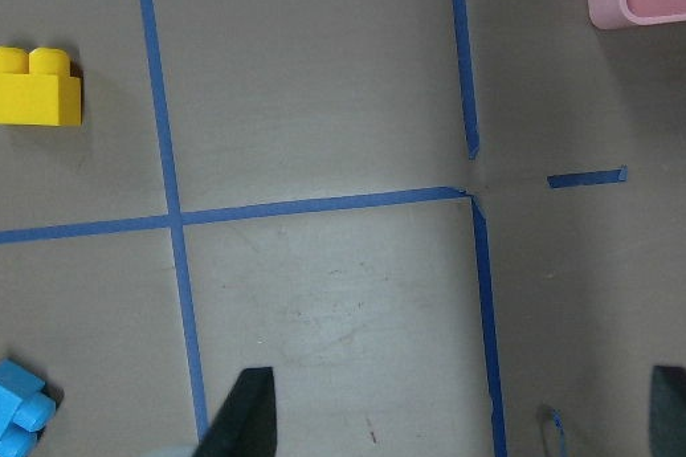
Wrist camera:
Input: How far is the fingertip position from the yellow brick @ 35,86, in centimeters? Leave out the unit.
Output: 42.7
